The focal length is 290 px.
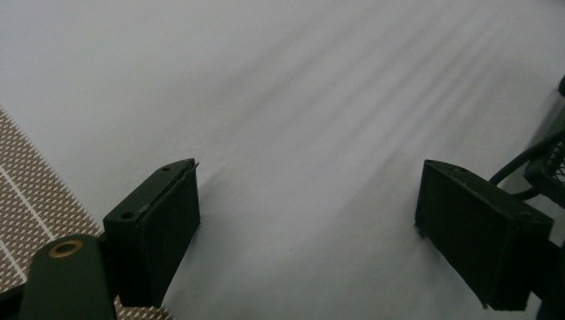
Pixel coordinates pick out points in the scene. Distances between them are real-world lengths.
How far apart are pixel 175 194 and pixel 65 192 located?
6.0 cm

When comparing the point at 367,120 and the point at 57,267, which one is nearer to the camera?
the point at 57,267

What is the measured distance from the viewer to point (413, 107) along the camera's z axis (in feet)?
0.399

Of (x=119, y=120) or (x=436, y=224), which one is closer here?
(x=436, y=224)

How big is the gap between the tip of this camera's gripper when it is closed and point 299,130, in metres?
0.020

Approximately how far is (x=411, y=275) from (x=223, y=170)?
0.075 metres

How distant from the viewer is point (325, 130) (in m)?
0.117

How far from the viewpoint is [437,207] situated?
3.24 inches

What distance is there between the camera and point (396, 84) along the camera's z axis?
0.126 m

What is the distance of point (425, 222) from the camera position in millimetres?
93

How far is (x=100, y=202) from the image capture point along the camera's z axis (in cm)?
10.5

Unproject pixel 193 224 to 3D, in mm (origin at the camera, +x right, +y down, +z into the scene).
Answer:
(-29, 21, 94)

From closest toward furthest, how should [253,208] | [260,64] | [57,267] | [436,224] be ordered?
1. [57,267]
2. [436,224]
3. [253,208]
4. [260,64]

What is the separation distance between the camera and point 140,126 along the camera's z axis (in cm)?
11.7

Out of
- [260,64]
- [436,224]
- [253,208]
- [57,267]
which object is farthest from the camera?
[260,64]

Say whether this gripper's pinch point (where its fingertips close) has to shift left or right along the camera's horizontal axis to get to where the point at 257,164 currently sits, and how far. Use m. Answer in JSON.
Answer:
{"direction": "left", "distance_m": 0.019}

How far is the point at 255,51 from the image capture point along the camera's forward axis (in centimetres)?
13.3

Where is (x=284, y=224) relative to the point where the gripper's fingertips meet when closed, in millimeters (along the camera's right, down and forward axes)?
(-9, 15, -11)

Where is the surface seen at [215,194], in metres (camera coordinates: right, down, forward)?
(-0.025, 0.012, 0.107)

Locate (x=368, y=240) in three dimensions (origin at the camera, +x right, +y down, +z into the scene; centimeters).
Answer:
(3.0, 2.8, 10.0)

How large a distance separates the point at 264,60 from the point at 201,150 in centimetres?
5.0

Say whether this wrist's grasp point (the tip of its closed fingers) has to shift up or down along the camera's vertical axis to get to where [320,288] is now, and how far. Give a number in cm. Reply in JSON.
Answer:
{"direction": "down", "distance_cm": 3.5}

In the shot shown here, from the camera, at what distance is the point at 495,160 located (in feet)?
0.367

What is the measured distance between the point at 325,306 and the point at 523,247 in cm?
5.7

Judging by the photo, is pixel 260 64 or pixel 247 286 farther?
pixel 260 64

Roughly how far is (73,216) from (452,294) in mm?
132
